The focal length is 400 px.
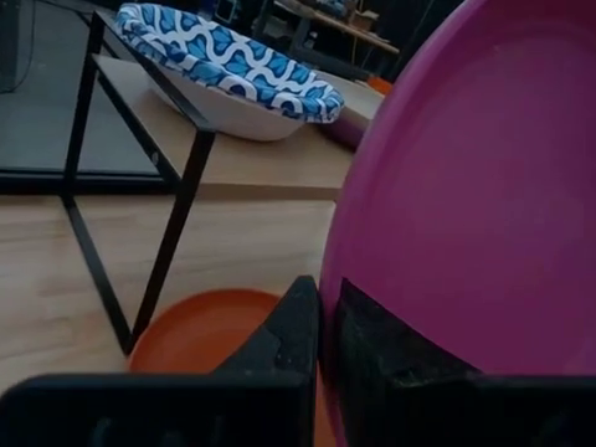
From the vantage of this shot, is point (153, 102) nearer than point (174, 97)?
No

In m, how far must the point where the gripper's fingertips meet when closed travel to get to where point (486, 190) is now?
0.062

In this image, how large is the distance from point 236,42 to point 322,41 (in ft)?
12.233

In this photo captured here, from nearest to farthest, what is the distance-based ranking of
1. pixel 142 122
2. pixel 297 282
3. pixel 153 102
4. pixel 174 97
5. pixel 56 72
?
1. pixel 297 282
2. pixel 174 97
3. pixel 142 122
4. pixel 153 102
5. pixel 56 72

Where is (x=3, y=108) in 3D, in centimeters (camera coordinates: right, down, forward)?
(-151.2, -59.0, 201.2)

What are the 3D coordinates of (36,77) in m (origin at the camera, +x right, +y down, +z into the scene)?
(-1.631, -0.911, 2.457)

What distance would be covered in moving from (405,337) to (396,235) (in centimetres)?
5.0

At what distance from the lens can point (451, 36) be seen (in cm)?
9.6

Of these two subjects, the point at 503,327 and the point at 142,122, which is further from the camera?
the point at 142,122

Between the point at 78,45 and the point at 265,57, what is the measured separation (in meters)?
3.639

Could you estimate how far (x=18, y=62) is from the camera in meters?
2.378

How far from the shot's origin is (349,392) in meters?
0.079

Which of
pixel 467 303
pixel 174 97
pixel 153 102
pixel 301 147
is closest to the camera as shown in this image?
pixel 467 303

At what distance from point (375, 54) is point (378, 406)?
439.9cm

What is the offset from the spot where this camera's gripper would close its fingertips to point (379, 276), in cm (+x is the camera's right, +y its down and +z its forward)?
(1.6, -0.5, 0.6)

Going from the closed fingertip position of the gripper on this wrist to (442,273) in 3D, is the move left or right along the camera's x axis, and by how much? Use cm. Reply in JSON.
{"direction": "right", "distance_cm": 3.8}

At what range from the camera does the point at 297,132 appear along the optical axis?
1.240 feet

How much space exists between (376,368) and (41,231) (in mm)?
367

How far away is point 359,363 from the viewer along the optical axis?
0.071 metres

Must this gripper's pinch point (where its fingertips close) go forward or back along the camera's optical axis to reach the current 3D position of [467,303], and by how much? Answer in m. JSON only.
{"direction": "forward", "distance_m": 0.022}

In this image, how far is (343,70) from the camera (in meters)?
3.859

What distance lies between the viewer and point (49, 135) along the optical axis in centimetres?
199.0

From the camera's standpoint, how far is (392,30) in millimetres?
4284

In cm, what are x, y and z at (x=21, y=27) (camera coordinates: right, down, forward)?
(-164.4, -116.5, 234.0)

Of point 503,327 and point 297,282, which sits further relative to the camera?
point 503,327

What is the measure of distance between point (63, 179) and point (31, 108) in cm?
220.4

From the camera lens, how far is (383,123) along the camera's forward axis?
9.4 centimetres
